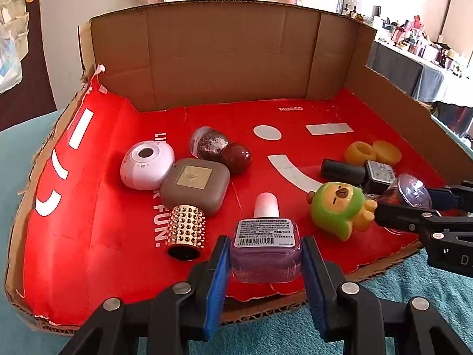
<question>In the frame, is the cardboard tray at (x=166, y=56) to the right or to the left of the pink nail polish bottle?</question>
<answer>Left</answer>
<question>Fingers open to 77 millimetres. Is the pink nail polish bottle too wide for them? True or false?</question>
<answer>False</answer>
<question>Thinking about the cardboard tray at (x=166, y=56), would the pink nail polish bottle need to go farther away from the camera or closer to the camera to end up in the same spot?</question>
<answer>Farther</answer>
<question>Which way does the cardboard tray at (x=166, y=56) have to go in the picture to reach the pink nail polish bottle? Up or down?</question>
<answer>Down</answer>
